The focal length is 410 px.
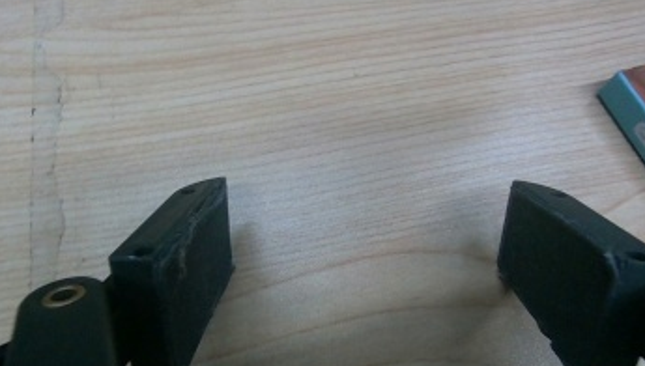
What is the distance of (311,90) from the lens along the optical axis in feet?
0.416

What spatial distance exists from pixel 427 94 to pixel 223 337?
90 millimetres

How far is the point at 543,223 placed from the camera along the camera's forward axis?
0.076 m

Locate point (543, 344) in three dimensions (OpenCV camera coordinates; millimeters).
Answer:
(52, 38, 94)

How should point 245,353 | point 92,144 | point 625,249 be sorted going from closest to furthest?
1. point 625,249
2. point 245,353
3. point 92,144

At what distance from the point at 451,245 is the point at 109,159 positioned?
0.098 metres

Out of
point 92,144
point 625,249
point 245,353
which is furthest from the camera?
point 92,144

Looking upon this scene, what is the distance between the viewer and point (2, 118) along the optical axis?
124mm

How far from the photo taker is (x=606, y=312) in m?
0.062

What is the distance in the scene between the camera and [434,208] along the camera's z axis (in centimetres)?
10.9

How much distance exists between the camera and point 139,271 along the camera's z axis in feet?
0.203

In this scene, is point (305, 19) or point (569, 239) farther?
point (305, 19)

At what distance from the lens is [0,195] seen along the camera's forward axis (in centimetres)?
11.3

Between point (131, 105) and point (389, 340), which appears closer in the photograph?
point (389, 340)

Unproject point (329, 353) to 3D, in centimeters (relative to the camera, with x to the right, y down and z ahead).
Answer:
(0.2, 4.0, 9.4)

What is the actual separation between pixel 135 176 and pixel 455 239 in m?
0.089

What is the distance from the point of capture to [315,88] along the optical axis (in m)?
0.127

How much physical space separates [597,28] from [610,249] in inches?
4.22

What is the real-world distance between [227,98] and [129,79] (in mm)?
32

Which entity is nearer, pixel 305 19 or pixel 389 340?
pixel 389 340

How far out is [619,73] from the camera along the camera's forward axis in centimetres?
11.6

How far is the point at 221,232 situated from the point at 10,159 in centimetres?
7.8

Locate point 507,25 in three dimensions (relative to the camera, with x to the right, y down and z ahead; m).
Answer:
(0.063, -0.053, 0.137)
